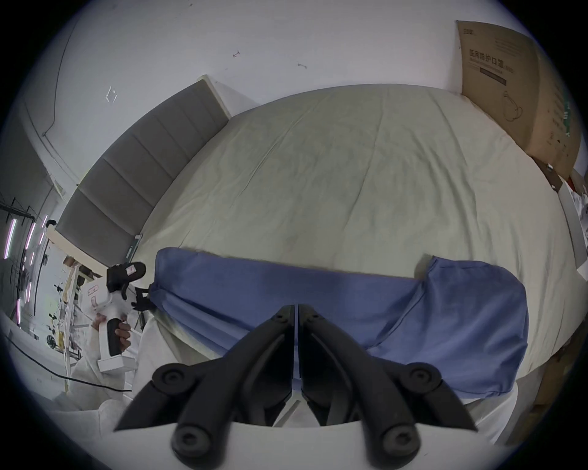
Which is the more distant of the point at <208, 345> and the point at <324, 114>?

The point at <324, 114>.

How far apart are the point at <208, 345> and the point at <278, 233> in real space, point to point?

Approx. 22.1 cm.

Range to the point at <404, 338>?

Approx. 14.6 cm.

what depth is the point at <166, 118> at

Approx. 56.8 cm.

